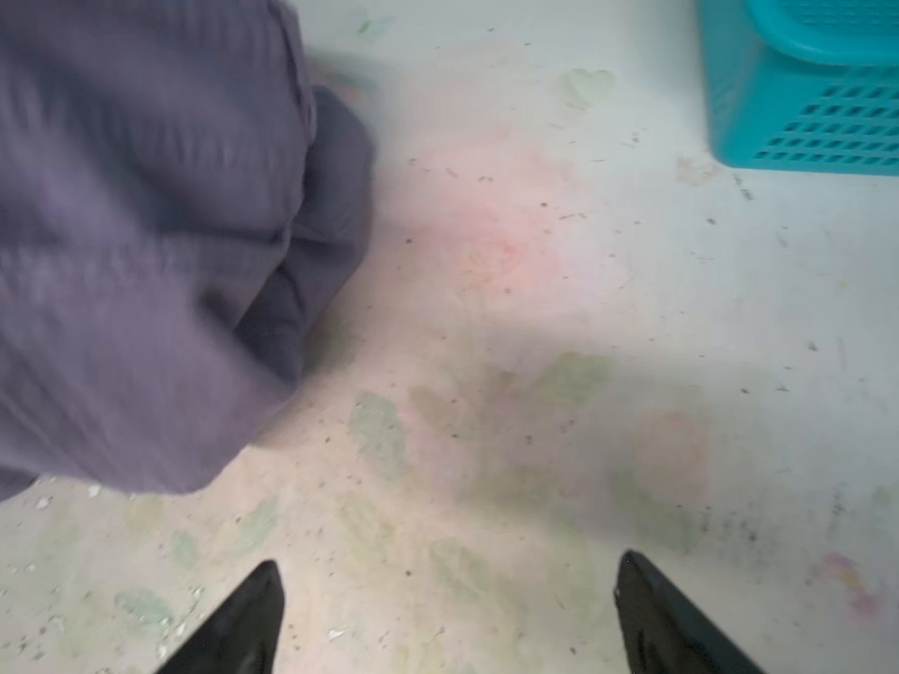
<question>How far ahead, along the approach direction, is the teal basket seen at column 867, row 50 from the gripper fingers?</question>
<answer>Close to 14.4cm.</answer>
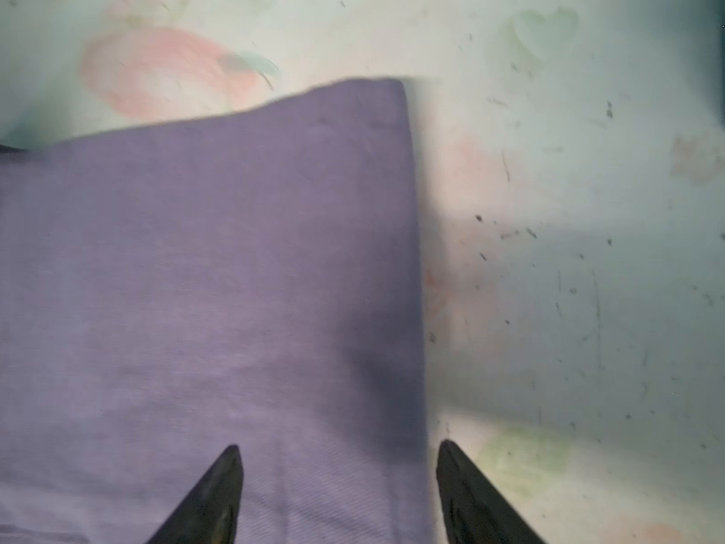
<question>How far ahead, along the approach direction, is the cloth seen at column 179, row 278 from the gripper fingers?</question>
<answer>Close to 10.0cm.</answer>
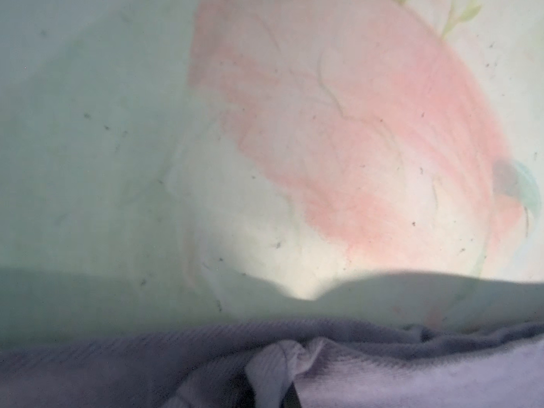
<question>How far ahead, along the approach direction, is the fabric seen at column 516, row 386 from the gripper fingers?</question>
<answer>Close to 3.0cm.</answer>
